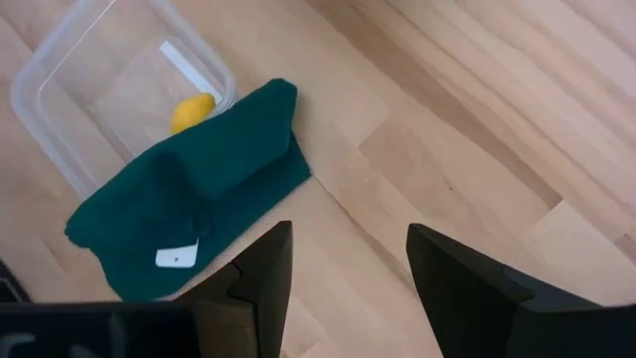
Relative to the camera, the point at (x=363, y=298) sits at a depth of 29.5 cm.
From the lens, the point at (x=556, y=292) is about 6.4 cm away.
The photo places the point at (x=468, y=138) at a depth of 28.1 cm.
